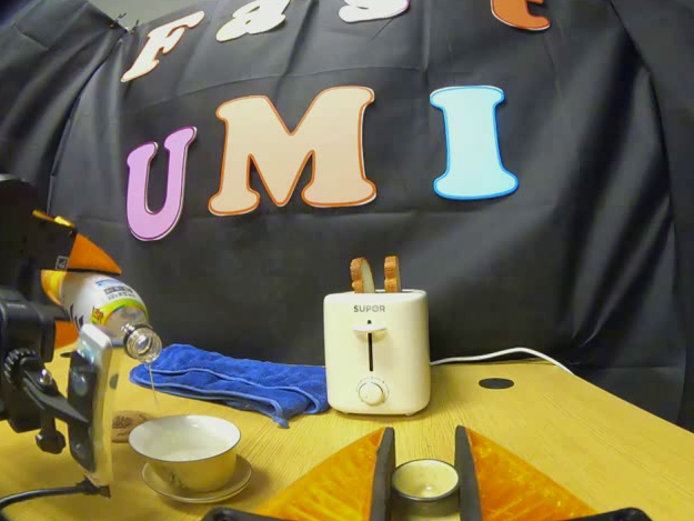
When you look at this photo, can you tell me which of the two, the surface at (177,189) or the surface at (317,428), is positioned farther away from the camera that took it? The surface at (177,189)
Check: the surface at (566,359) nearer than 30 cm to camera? No
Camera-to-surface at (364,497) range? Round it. 9 cm
